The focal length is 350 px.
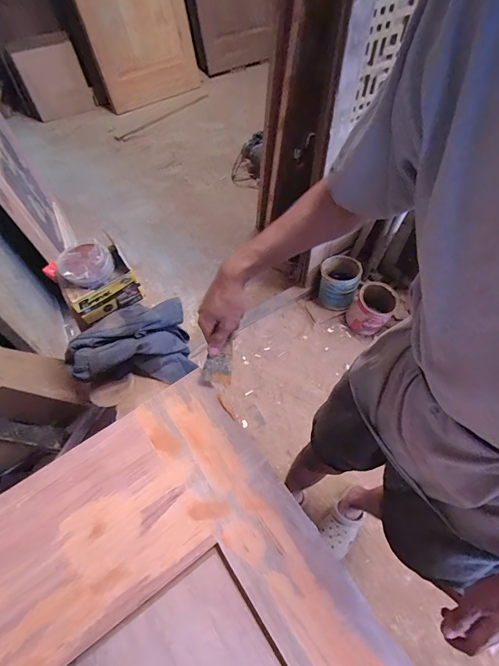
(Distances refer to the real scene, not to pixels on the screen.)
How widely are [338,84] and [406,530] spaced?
113.5cm

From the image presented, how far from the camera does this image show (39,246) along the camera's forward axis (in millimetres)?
1540

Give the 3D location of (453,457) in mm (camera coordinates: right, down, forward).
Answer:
(229, 140, 394)

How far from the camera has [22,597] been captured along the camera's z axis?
1.350 ft

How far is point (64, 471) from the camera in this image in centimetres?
47.7

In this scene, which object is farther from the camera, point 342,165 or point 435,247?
point 342,165

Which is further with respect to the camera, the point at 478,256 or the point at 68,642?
the point at 68,642

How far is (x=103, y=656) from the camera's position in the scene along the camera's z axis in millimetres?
381

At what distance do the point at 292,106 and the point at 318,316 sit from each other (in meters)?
0.90

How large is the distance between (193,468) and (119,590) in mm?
154

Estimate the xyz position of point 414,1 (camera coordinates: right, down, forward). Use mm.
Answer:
(463, -928, 982)

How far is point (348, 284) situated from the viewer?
159.7 cm

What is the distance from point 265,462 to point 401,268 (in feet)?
5.03

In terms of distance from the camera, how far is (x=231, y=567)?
0.42 meters

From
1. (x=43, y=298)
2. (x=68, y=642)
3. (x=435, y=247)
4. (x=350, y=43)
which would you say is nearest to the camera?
(x=435, y=247)

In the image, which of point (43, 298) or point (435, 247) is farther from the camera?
point (43, 298)

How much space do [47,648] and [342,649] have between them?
1.057ft

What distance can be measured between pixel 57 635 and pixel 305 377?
1276 mm

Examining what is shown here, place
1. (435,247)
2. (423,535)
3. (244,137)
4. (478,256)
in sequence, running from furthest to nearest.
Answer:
(244,137) > (423,535) > (435,247) > (478,256)

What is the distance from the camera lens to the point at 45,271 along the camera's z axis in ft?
2.73

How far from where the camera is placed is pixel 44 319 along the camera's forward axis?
1.58m

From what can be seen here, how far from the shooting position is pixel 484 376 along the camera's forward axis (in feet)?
0.97

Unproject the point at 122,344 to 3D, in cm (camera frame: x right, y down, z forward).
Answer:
(-24.5, 2.2, 67.6)
